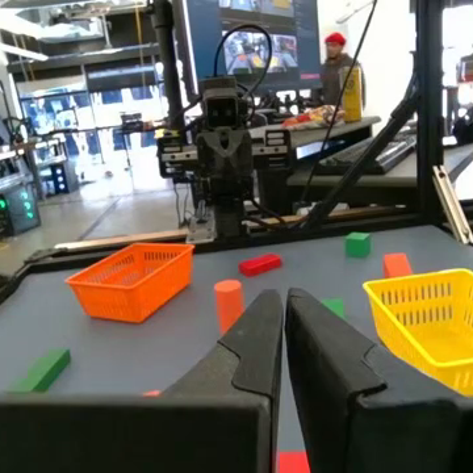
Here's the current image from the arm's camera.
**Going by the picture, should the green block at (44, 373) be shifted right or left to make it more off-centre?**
left

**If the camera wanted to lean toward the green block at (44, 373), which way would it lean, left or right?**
left

